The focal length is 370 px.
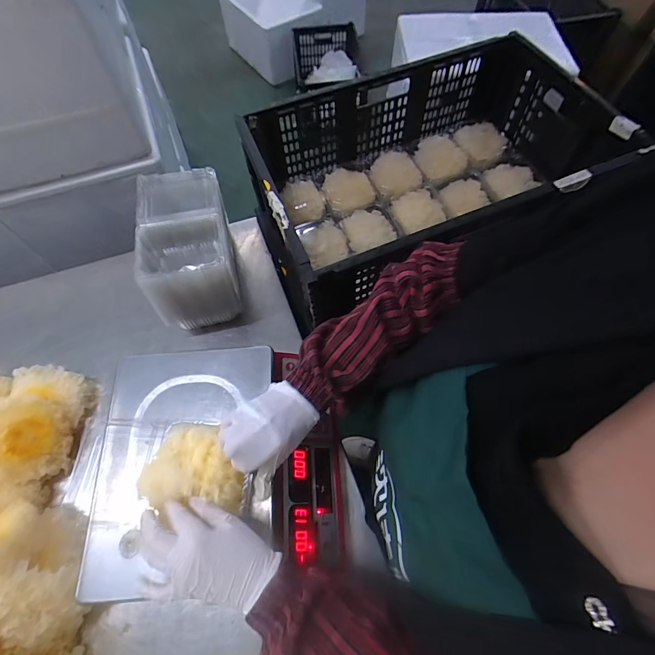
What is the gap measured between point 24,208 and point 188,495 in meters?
0.915

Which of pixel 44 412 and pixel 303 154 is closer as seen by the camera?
pixel 44 412

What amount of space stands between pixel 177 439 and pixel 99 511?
0.140 meters

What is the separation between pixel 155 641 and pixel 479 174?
99.7 cm

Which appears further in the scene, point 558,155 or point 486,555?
point 558,155

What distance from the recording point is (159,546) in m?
0.343

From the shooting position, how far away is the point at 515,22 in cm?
147.9

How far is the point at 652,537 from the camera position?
17.0 cm

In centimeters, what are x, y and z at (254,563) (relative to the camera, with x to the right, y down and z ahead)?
(-6.9, 22.3, 33.8)

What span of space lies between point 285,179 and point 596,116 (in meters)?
0.601

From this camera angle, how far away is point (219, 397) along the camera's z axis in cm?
49.4

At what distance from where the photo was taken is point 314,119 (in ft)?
2.429

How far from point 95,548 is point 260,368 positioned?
281 millimetres

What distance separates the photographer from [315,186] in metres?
0.841

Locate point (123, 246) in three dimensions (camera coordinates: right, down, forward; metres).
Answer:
(-0.605, -0.237, 1.091)

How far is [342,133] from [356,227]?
0.710ft

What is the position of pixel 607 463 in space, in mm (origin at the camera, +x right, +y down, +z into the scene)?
(150, 73, 193)

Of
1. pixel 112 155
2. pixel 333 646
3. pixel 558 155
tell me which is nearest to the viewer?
pixel 333 646

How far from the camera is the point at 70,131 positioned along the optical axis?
792 millimetres

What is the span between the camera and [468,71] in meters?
0.772

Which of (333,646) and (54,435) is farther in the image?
(54,435)

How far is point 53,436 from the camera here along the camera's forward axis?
0.536m

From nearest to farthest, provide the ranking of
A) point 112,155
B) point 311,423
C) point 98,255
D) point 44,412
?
point 311,423
point 44,412
point 112,155
point 98,255
